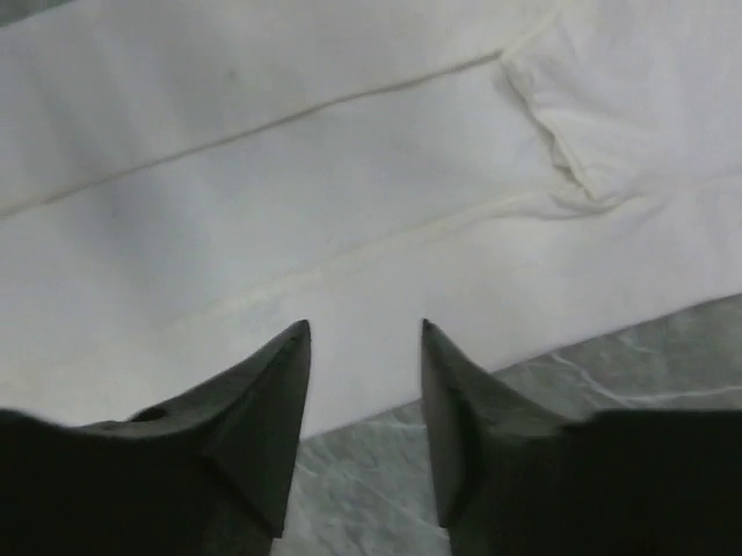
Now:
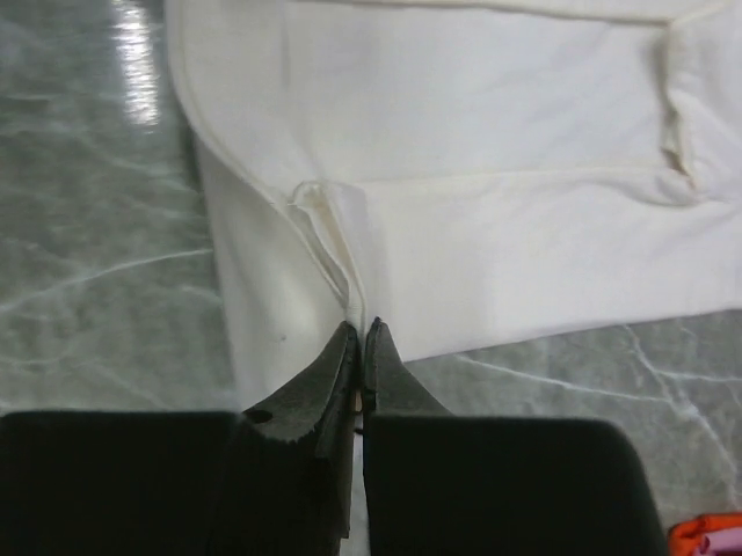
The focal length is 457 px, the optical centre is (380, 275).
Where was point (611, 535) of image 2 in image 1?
on the gripper
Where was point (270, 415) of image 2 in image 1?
on the gripper
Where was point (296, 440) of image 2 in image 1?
on the gripper
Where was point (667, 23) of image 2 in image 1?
[498, 57]
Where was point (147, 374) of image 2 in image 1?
hidden
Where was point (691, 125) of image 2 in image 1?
[569, 139]
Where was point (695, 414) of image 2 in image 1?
hidden
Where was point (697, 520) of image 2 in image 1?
out of view
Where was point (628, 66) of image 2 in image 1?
[470, 108]
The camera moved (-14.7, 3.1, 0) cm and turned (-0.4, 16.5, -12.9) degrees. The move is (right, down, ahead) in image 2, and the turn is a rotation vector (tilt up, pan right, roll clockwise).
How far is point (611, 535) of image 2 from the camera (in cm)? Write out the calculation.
Same point in image 1: it moves with the camera, so can't triangulate
Estimated depth ≈ 2.8 cm
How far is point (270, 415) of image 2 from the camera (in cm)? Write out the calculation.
Same point in image 1: it moves with the camera, so can't triangulate
Estimated depth ≈ 7.4 cm
